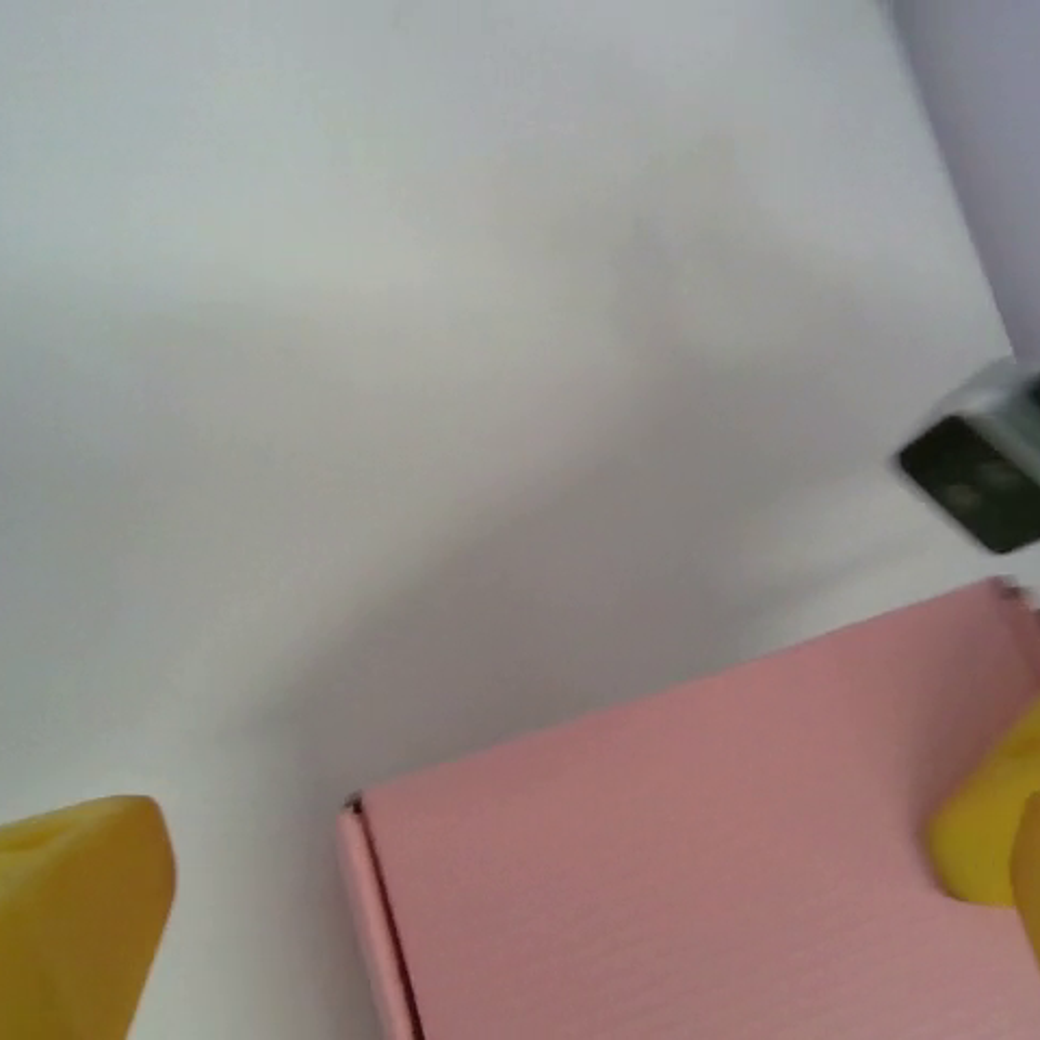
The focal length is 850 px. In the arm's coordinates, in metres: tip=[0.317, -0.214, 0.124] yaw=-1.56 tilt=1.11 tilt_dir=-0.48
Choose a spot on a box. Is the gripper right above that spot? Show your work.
Box: pixel (705, 846)
Going straight down, the gripper lands at: (206, 872)
Offset right in the picture: about 0.065 m
Offset up in the picture: about 0.005 m
Picture right, in the arm's axes = (cos(yaw), sin(yaw)) = (cos(-1.56), sin(-1.56)) = (0.011, -1.000)
Picture up, in the arm's axes = (-sin(yaw), cos(yaw)) = (1.000, 0.011)
Move = offset right * picture right + offset up * picture up = 0.065 * (0.011, -1.000) + 0.005 * (1.000, 0.011) = (0.006, -0.065) m
Goal = tip + move = (0.317, -0.214) + (0.006, -0.065) = (0.323, -0.279) m
Length of the move = sqrt(0.006^2 + (-0.065)^2) = 0.065 m
Lined up (within 0.02 m)? 0.065 >= 0.02, so no
